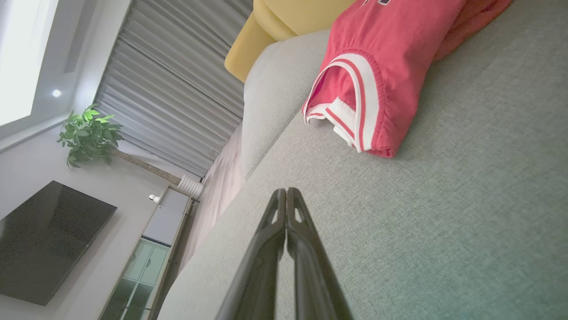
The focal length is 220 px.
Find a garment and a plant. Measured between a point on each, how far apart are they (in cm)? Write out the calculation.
Garment: pixel (377, 75), depth ≈ 18.2 cm
Plant: pixel (88, 134), depth ≈ 277.2 cm
Offset in the image plane ≈ 267.4 cm
Depth offset = 277.2 - 18.2 = 259.0 cm
Distance = sqrt(offset in the image plane^2 + depth offset^2) = sqrt(267.4^2 + 259.0^2) = 372.3 cm
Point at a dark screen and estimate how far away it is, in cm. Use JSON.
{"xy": [44, 240], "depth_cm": 190.2}
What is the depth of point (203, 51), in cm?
328.1
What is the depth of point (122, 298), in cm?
177.7
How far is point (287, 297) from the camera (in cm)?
19.9
